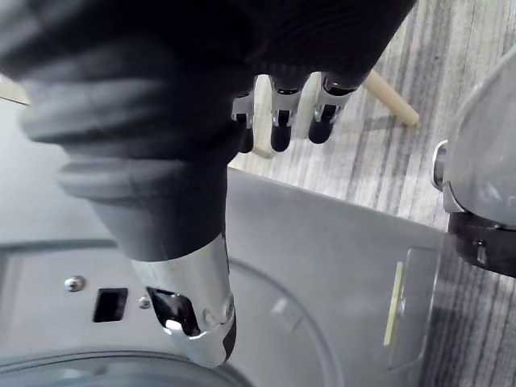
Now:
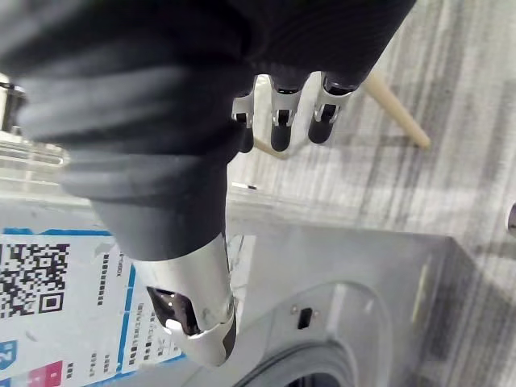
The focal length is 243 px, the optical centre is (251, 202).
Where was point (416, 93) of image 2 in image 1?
[401, 65]
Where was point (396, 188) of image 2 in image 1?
[383, 177]
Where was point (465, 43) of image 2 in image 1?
[453, 1]
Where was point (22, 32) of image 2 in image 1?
on the gripper
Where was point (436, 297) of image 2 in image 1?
[436, 316]
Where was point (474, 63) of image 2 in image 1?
[465, 20]
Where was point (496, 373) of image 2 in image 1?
out of view
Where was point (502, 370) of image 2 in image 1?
out of view
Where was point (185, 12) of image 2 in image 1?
on the gripper
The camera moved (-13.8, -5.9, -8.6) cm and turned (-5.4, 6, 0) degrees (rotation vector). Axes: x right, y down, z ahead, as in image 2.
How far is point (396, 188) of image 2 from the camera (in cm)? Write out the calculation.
In image 1: (383, 177)
Lens distortion: small
Corrected for the turn = (383, 177) rotated by (5.4, -6, 0) degrees = (353, 155)
Disparity in x = 353 - 396 = -43 px
Pixels from centre = 353 - 251 = 102 px
Depth = (focal length * move right - pixels from centre * move ahead) / disparity = (243 * (-13.8) - 102 * (-8.6)) / (-43) = (-3353.4 - (-877.2)) / (-43) = -2476.2 / (-43) = 57.6 cm
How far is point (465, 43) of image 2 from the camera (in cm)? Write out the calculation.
In image 1: (453, 1)
Lens distortion: too large to triangulate
Depth by eye: about 50.1 cm
